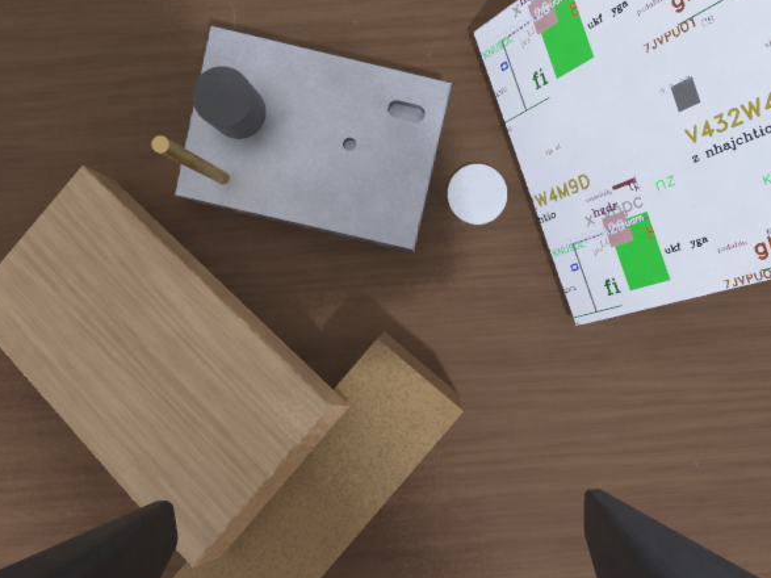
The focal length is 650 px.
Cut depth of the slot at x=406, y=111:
0.004 m
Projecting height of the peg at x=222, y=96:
0.016 m
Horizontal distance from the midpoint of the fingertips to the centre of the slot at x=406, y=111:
0.100 m
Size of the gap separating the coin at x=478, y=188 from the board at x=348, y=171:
0.006 m
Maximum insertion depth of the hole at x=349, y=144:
0.004 m
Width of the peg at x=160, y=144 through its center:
0.004 m
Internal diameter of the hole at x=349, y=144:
0.004 m
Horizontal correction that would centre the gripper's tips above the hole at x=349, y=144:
0.091 m
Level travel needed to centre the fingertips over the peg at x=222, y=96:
0.112 m
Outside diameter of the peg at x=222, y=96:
0.017 m
